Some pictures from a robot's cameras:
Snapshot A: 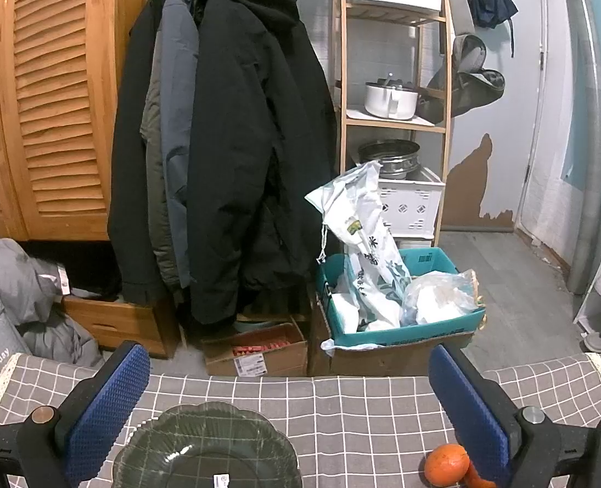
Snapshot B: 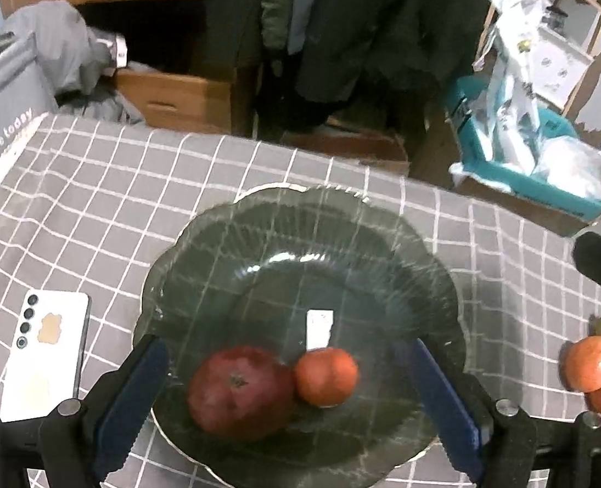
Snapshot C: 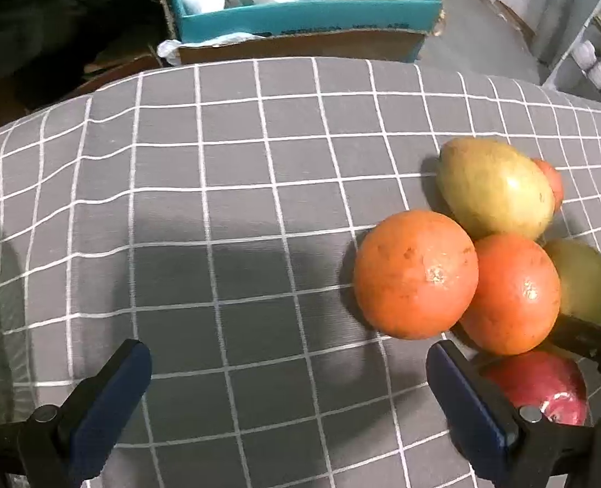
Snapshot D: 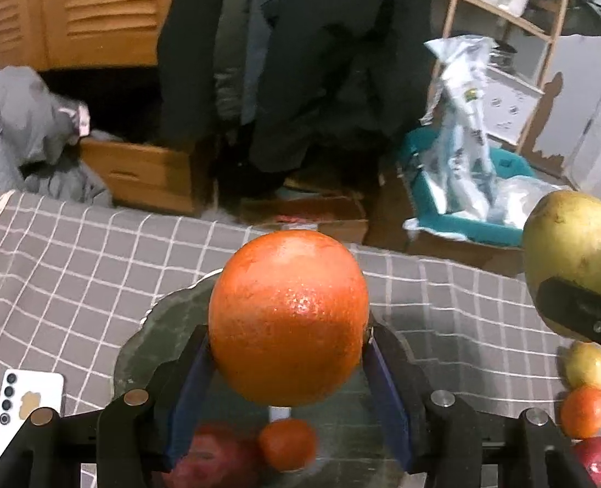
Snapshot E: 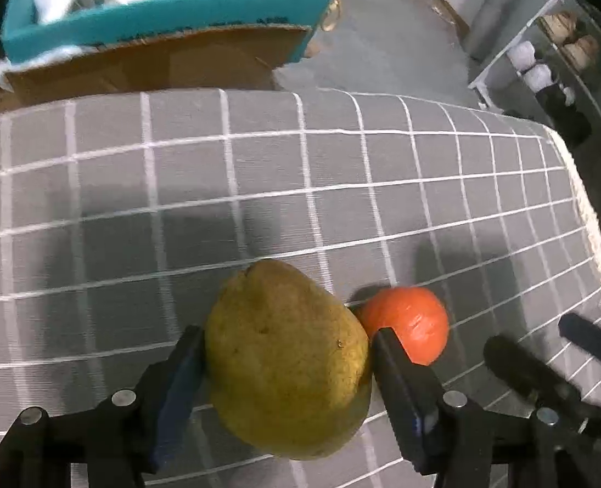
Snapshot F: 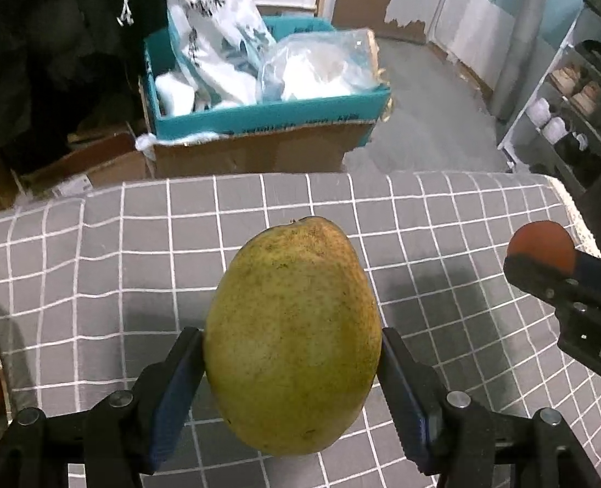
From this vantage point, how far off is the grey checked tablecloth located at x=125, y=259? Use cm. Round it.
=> Roughly 23 cm.
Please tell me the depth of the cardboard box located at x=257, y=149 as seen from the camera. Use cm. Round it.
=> Roughly 46 cm.
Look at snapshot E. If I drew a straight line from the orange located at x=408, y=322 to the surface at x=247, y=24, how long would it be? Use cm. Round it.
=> Roughly 32 cm.
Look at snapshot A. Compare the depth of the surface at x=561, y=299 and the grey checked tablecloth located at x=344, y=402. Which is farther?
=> The surface at x=561, y=299.
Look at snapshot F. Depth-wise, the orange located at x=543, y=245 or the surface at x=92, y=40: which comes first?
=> The orange located at x=543, y=245.
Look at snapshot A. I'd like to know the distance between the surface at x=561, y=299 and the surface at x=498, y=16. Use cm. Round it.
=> Roughly 136 cm.
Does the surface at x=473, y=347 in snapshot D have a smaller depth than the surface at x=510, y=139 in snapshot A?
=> Yes.
